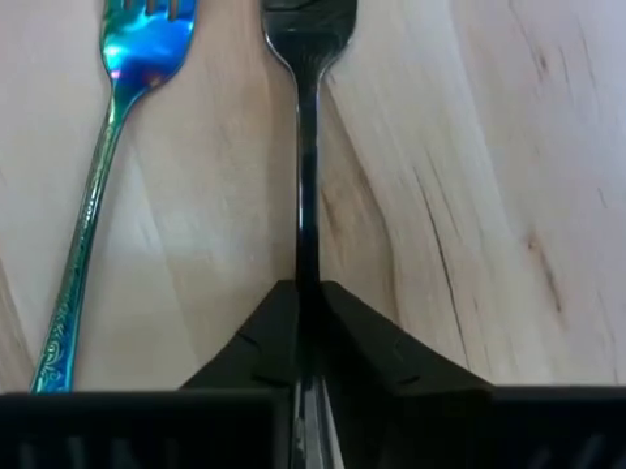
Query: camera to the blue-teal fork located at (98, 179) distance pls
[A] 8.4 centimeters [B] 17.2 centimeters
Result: A
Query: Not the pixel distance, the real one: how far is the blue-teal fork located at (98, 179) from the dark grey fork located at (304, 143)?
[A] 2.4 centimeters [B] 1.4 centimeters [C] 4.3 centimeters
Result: C
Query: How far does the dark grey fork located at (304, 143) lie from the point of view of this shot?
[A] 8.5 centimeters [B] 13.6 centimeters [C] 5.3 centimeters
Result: A
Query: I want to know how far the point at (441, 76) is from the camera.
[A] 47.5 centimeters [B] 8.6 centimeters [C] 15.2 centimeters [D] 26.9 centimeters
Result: B
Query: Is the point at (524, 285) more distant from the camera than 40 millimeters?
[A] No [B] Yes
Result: B
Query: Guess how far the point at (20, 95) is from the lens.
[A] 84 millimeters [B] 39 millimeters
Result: A
